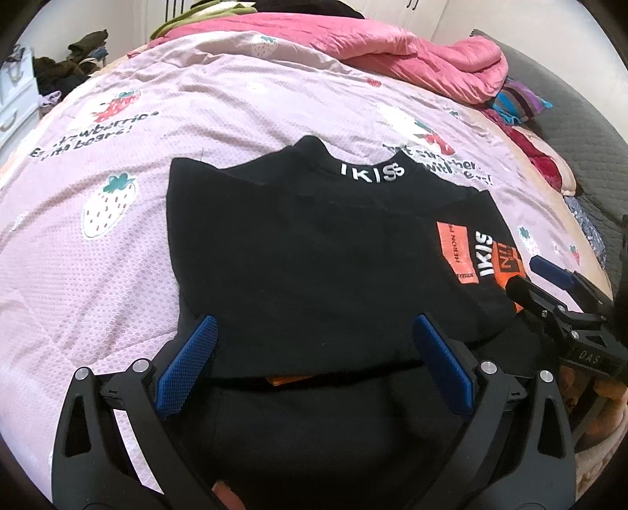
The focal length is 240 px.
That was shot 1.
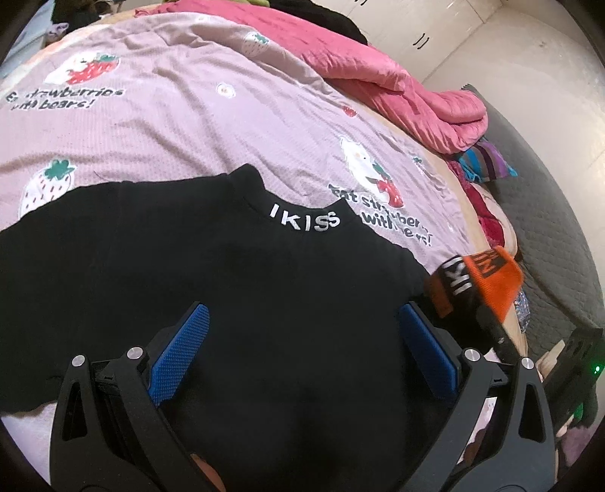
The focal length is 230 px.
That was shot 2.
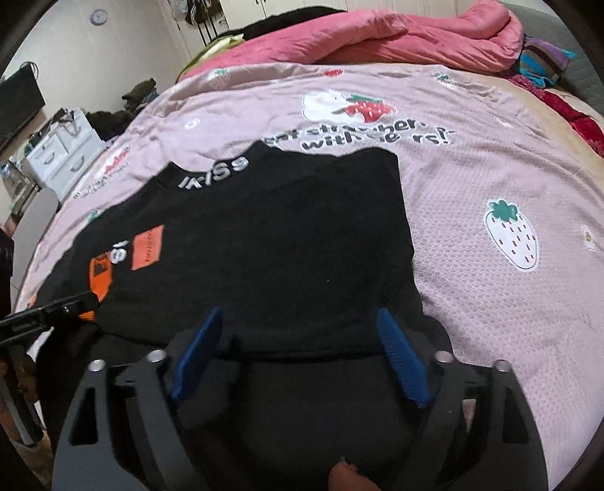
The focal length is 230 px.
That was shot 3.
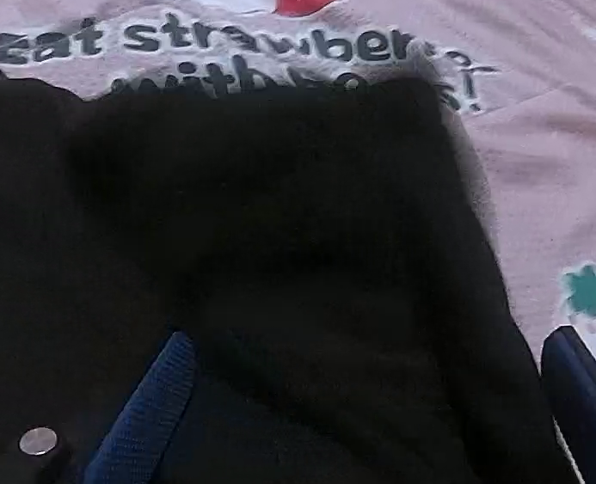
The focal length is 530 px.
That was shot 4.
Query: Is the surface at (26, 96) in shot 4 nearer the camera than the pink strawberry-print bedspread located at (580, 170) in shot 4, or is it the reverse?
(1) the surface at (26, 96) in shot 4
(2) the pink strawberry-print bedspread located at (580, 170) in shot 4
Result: 1
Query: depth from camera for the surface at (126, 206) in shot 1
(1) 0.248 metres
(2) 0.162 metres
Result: 2
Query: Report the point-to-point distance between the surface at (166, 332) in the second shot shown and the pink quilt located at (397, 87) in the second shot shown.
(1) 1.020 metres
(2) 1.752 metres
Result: 1
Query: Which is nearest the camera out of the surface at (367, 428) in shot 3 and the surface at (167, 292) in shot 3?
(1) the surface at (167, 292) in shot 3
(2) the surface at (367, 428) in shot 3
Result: 2
